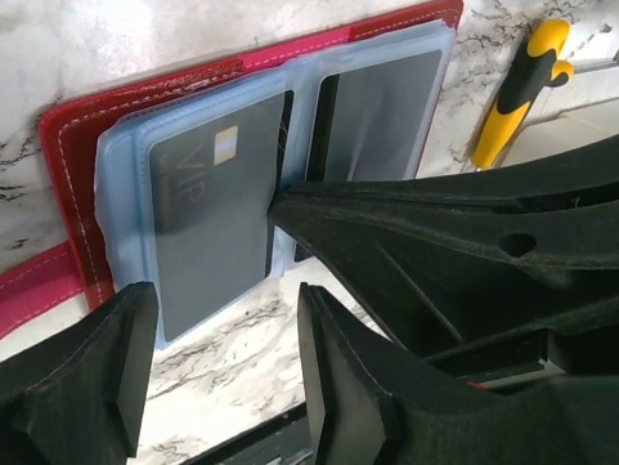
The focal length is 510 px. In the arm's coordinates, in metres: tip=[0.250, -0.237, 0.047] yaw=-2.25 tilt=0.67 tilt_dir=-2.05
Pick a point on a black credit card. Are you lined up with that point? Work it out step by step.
Black credit card: at (214, 173)
Going straight down, the gripper lands at: (184, 253)
Error right in the image ≈ 0.013 m
Error up in the image ≈ 0.025 m
Image right, in the arm's axes = (cos(yaw), sin(yaw)) = (cos(-2.25), sin(-2.25)) = (-0.628, -0.778)
Image up, in the arm's axes = (-sin(yaw), cos(yaw)) = (0.778, -0.628)
Move = error right * image right + error up * image up = 0.013 * (-0.628, -0.778) + 0.025 * (0.778, -0.628) = (0.011, -0.026) m
Goal = tip + move = (0.250, -0.237) + (0.011, -0.026) = (0.261, -0.263) m
Distance to move = sqrt(0.011^2 + (-0.026)^2) = 0.028 m
Lined up (within 0.02 m)? 0.028 >= 0.02, so no
